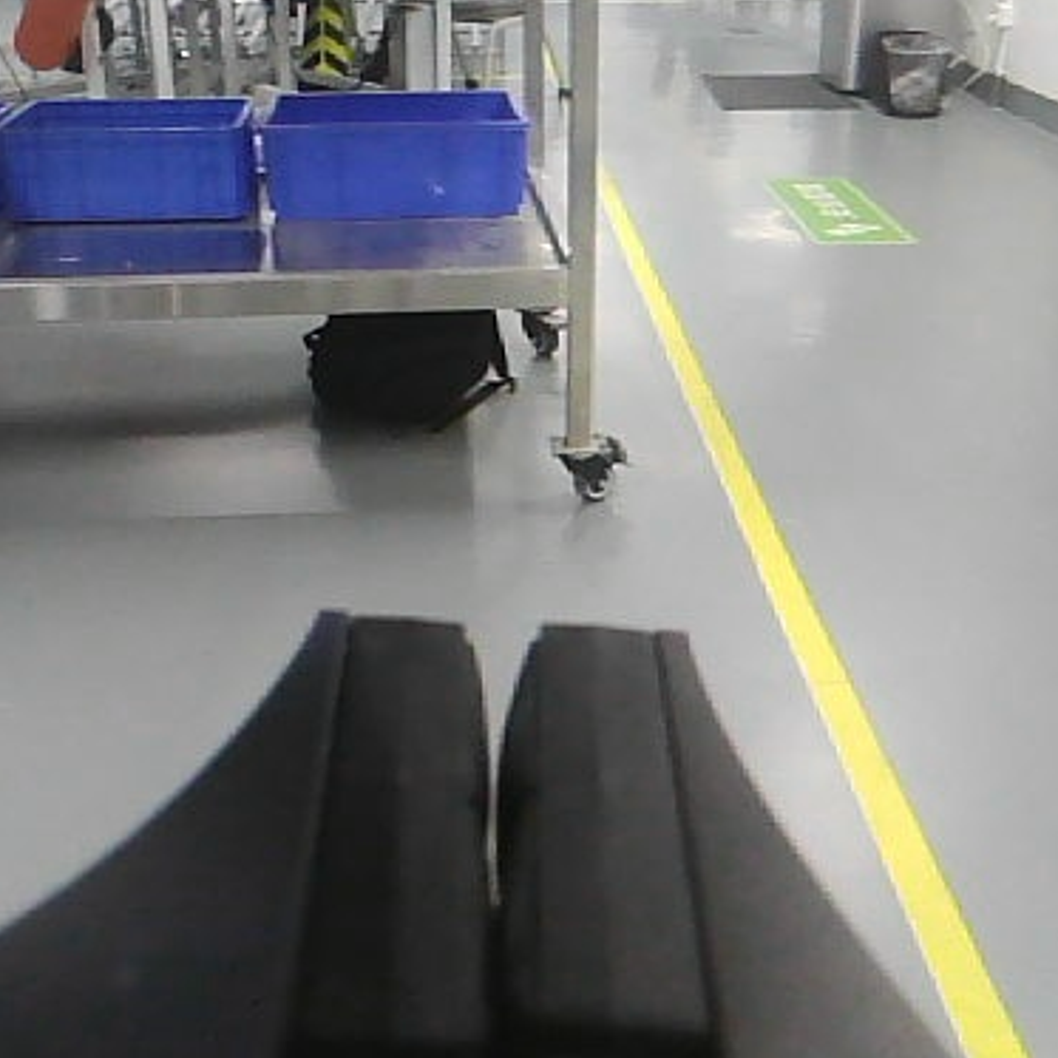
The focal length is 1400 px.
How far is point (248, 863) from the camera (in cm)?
8.0
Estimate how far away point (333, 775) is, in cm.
9.0
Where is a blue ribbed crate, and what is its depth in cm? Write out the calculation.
Pixel: (372, 154)
Opposite edges: (265, 154), (526, 154)
Apparent size = 526 - 265 = 261 px
Physical size ~ 43.1 cm
Depth = focal length * physical size / apparent size = 1400 * 43.1 / 261 = 231.2 cm
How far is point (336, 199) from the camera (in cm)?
232.2
